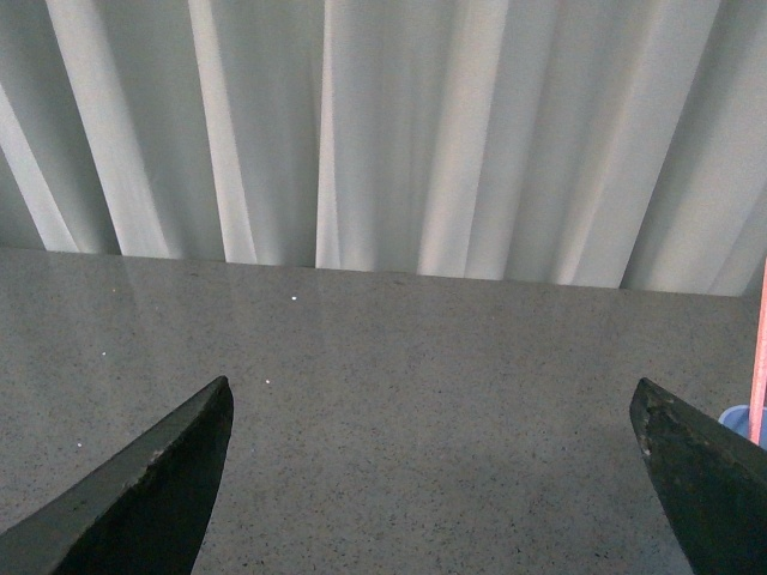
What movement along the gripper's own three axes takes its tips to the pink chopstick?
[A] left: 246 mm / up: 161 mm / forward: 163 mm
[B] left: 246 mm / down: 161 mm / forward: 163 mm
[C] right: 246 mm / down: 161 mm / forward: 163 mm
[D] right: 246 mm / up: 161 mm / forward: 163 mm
[C]
